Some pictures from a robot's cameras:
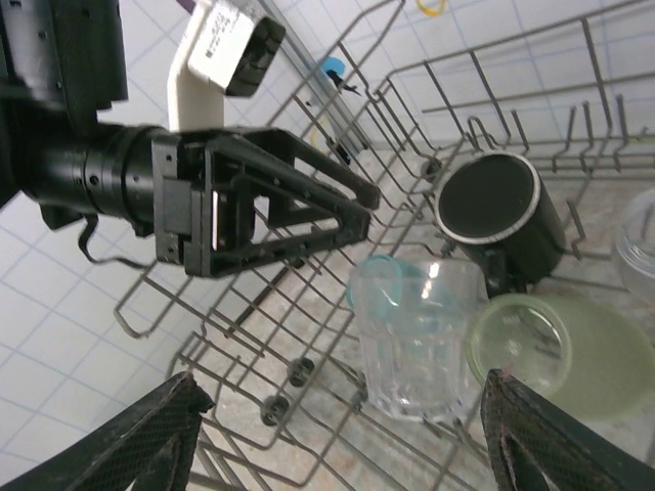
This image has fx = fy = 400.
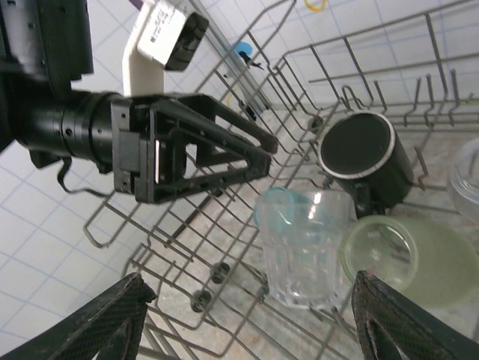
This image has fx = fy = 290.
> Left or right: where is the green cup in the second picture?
right
